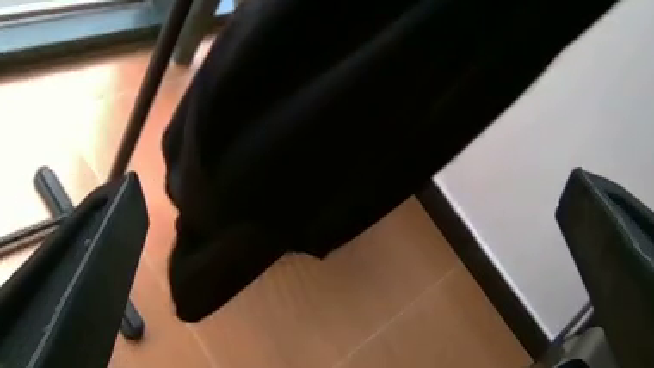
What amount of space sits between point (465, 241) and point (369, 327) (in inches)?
16.77

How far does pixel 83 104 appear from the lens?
4.266ft

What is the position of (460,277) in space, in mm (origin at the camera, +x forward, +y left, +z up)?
(1644, -393, -279)

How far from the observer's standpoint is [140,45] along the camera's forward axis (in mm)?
1474

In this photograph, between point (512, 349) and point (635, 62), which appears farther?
point (512, 349)

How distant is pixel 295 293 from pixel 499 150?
2.089 ft

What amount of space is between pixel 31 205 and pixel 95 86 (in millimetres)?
357

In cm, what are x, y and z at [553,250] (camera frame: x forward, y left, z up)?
(145.6, -59.0, -17.4)

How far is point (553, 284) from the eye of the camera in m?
1.494

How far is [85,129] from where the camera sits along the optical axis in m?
1.270

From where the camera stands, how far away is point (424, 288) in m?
1.553

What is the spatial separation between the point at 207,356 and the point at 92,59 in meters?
0.781

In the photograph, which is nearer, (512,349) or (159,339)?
(159,339)

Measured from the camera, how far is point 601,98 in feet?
4.049

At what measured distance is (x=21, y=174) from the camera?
114.3 cm

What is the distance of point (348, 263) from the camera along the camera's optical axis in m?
1.457

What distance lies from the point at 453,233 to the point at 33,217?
3.629 feet

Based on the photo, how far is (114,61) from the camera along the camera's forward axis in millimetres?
1407

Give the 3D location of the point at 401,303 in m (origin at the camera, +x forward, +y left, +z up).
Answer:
(1.481, -0.199, -0.321)

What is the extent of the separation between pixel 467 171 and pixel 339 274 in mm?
454
